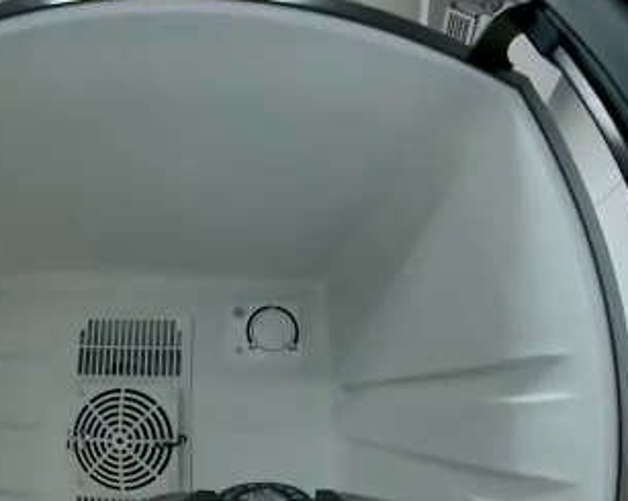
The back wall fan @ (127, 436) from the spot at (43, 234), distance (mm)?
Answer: My estimate is 163mm.
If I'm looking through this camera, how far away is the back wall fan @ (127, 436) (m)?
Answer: About 0.178m.
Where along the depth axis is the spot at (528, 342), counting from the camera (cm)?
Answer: It's about 9.6cm away.
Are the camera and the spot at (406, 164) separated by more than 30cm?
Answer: no
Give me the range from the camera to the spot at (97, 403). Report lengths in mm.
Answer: 184mm.
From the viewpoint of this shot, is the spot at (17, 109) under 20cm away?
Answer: yes
